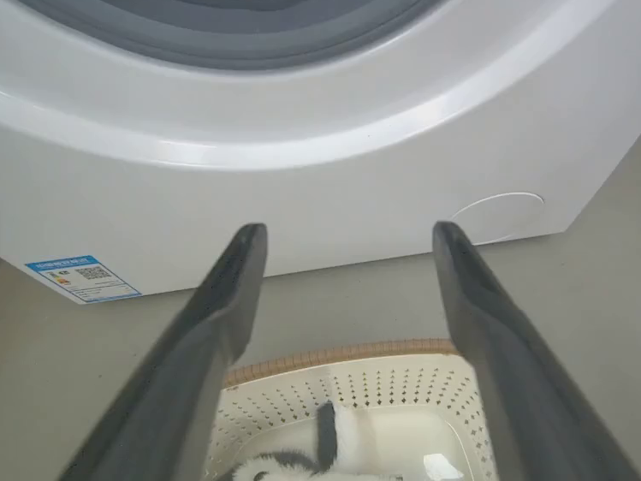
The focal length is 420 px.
[request] Tell me the distance between the camera and pixel <549, 49>.
[reply] 26.4 cm
[request] What depth would a depth sensor at the camera report for the basket located at <362, 350>? Write "absent" for anything that's not in the picture.
[reply] 34.5 cm
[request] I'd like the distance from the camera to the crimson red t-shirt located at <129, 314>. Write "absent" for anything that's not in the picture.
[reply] absent
[request] please estimate depth for pixel <471, 437>
[reply] 42.3 cm
